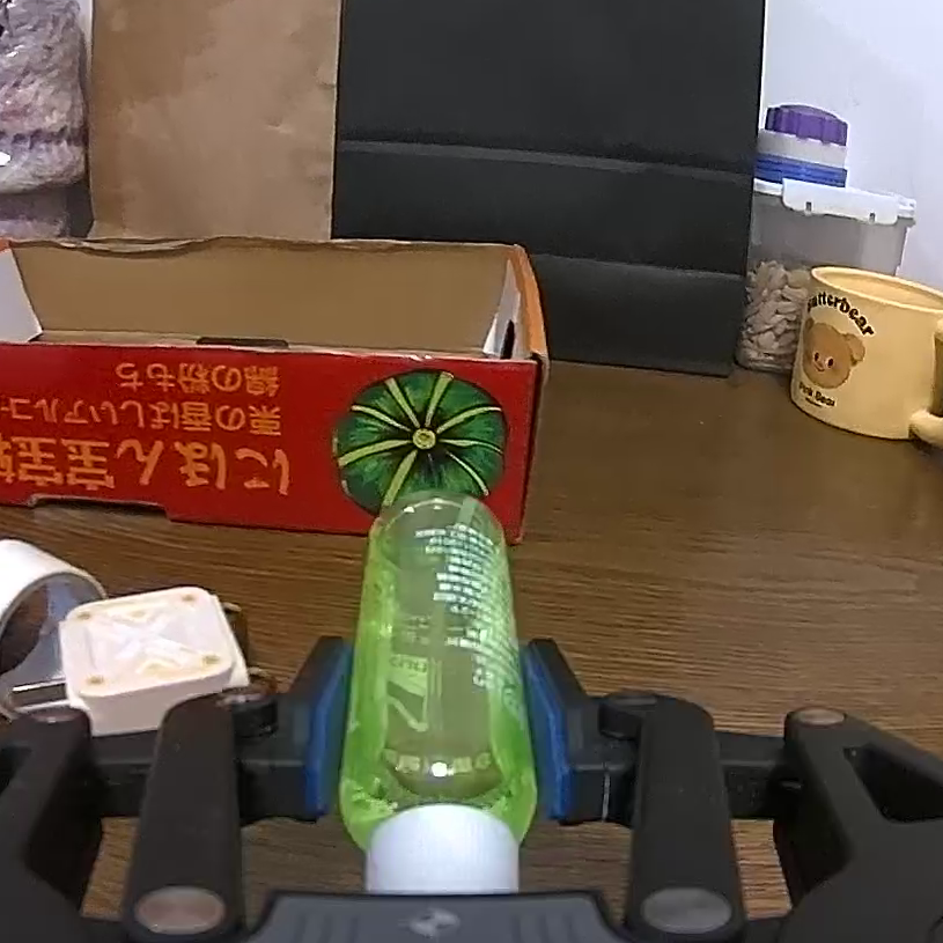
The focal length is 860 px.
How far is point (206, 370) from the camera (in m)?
0.281
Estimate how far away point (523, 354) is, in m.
0.315
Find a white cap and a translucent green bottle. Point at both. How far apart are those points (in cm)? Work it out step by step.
White cap: at (432, 849), depth: about 9.3 cm
Translucent green bottle: at (437, 729), depth: about 11.2 cm
Difference in the image plane: about 0.9 cm
Depth difference = 11.2 - 9.3 = 1.9 cm
Distance = sqrt(difference in the image plane^2 + depth difference^2) = sqrt(0.9^2 + 1.9^2) = 2.1 cm
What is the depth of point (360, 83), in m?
0.482
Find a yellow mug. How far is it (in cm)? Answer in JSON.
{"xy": [882, 343], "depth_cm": 40.7}
